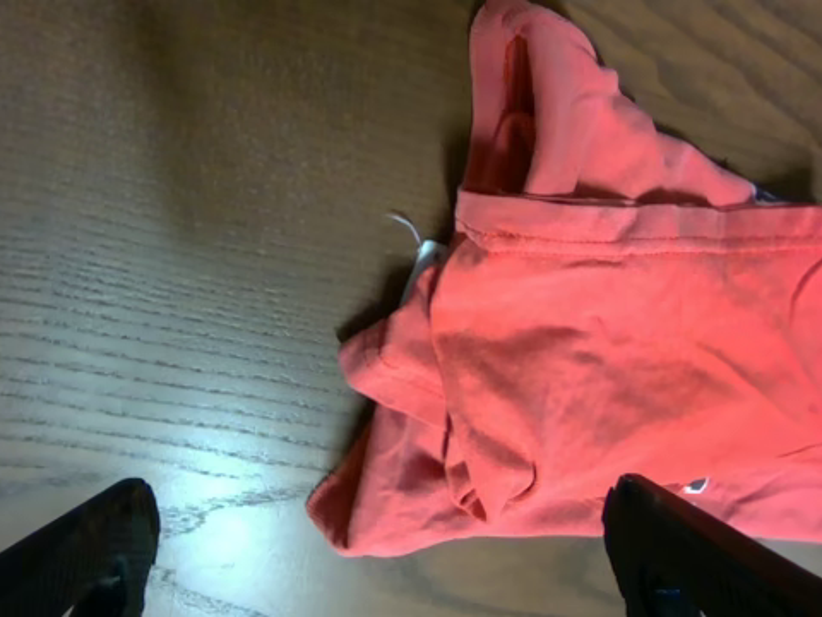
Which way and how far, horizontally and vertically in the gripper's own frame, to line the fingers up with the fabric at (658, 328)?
right 11.8 centimetres and down 4.0 centimetres
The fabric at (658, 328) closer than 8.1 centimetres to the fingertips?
no
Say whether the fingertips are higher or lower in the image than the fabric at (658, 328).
lower
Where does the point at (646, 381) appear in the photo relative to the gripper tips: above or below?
above
